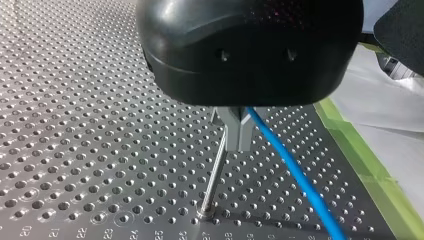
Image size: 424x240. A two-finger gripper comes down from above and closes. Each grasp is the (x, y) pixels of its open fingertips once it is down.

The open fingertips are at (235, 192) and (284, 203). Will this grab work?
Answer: No

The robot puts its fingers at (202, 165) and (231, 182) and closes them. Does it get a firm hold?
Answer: Yes

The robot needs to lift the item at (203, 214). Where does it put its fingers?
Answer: [[209, 162], [228, 186]]

